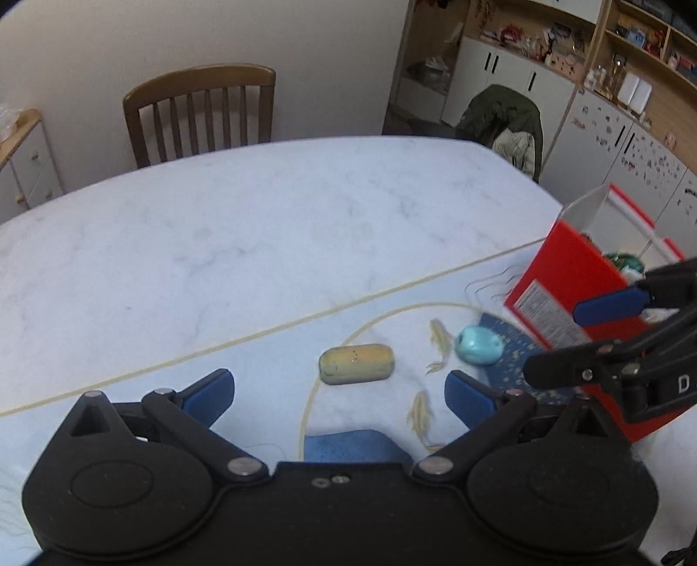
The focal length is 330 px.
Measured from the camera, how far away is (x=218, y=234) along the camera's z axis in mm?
297

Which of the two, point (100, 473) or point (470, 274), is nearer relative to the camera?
point (100, 473)

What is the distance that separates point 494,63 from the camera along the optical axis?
64.41 inches

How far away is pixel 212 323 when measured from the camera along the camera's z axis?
0.772ft

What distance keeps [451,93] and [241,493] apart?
2.756 m

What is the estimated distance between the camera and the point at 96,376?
0.619 feet

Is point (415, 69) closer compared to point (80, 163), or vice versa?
point (80, 163)

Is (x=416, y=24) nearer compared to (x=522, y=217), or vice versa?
(x=522, y=217)

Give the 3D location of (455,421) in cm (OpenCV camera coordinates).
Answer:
(8.0, 8.8, 21.1)

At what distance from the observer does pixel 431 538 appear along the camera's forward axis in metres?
0.041

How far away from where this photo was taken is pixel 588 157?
53.98 inches

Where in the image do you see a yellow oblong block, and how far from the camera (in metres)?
(356, 363), 0.215 metres

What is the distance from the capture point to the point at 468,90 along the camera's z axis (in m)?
1.941

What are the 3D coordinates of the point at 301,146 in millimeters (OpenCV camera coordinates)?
(-59, -218, 430)

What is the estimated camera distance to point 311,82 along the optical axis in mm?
958

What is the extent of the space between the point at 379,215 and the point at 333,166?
0.370 ft

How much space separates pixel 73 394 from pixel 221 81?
89.1 cm

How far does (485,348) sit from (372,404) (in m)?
0.097
